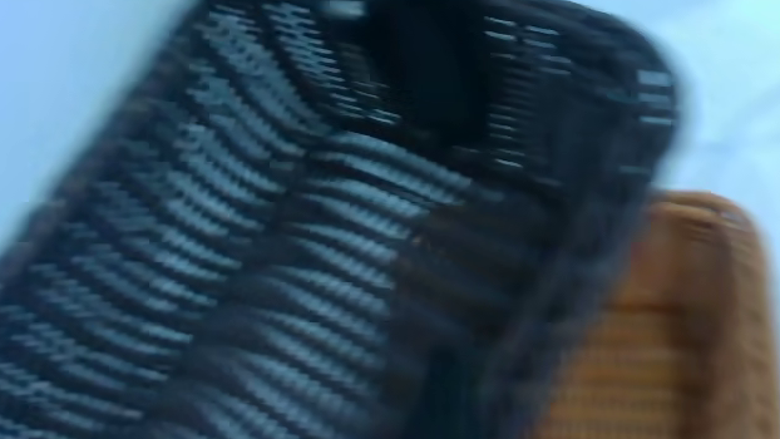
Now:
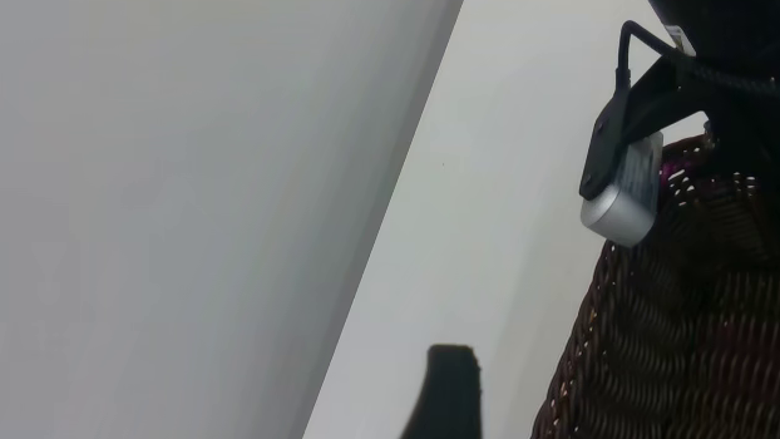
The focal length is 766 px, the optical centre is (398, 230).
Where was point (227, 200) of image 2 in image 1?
out of view
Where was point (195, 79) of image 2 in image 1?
out of view
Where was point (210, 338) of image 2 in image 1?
out of view
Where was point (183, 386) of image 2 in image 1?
out of view
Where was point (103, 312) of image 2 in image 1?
out of view
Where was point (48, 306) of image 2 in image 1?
out of view
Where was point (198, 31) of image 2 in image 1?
out of view
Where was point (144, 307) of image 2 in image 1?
out of view
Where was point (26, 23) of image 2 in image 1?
out of view
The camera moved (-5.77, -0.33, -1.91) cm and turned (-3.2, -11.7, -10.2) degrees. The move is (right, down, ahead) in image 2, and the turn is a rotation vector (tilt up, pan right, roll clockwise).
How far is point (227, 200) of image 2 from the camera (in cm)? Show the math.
Match in image 1: out of view, so can't triangulate
Estimated depth ≈ 64.9 cm
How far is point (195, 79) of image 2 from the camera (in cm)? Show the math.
Match in image 1: out of view, so can't triangulate
Estimated depth ≈ 60.6 cm
